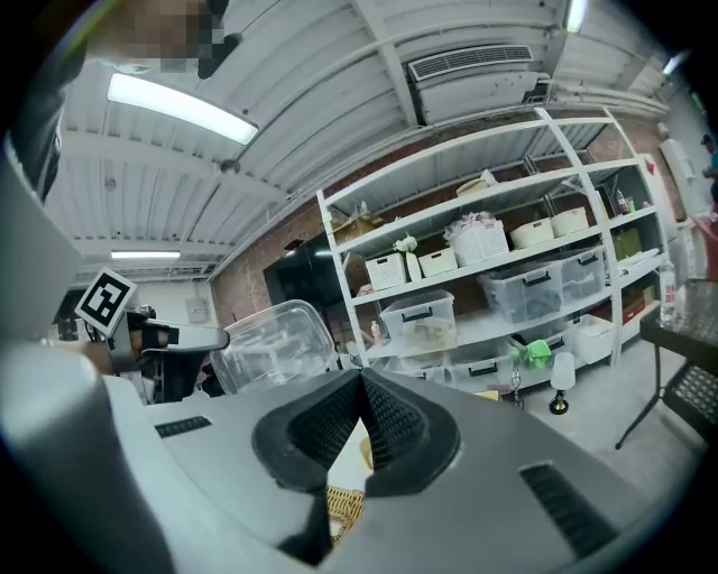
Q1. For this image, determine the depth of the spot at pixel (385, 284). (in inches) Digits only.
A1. 46.2

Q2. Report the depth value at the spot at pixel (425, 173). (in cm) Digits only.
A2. 120.3

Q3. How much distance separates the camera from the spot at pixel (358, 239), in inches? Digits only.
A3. 47.0

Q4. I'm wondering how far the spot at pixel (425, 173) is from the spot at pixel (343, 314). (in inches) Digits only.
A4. 67.3

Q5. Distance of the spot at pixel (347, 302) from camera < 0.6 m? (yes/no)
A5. No.

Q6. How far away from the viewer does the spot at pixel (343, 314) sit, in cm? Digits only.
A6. 204.5

